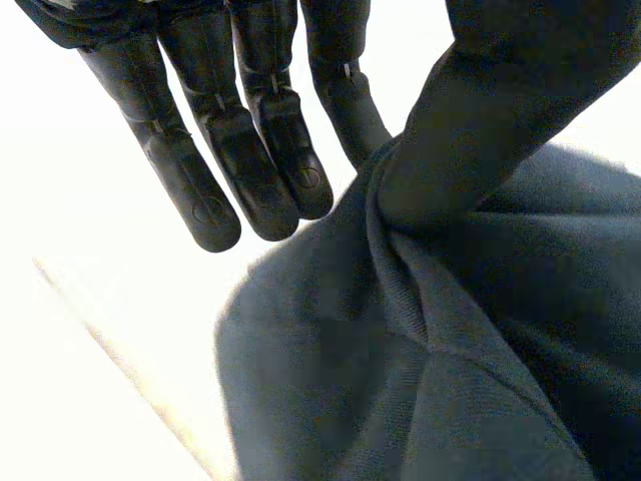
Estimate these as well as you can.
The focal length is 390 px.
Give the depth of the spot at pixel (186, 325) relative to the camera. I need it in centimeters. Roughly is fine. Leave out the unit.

45

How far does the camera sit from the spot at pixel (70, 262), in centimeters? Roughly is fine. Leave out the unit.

43

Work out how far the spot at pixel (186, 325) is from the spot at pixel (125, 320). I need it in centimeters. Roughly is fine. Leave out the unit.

7

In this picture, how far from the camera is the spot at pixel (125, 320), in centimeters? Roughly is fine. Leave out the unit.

44

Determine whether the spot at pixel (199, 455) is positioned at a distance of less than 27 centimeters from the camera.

No

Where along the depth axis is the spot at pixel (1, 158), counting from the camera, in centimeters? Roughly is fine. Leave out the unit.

43

